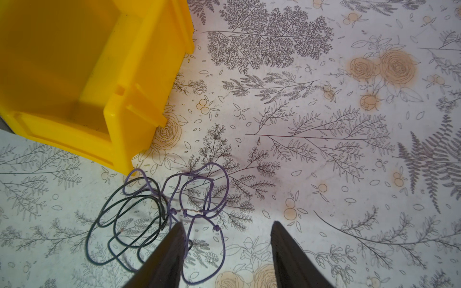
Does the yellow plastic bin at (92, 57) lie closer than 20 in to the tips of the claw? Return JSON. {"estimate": true}
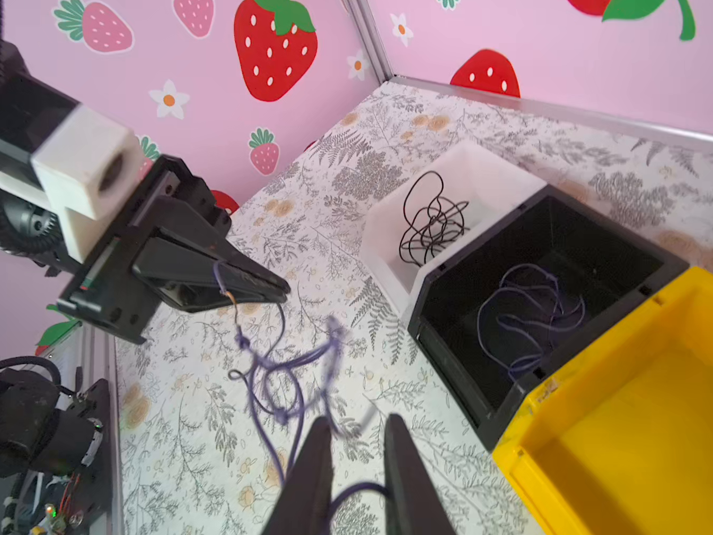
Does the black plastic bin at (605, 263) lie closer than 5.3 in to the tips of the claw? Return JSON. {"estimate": false}
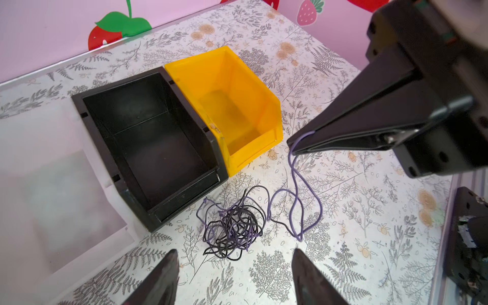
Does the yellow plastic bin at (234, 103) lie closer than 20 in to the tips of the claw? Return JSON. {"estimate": true}
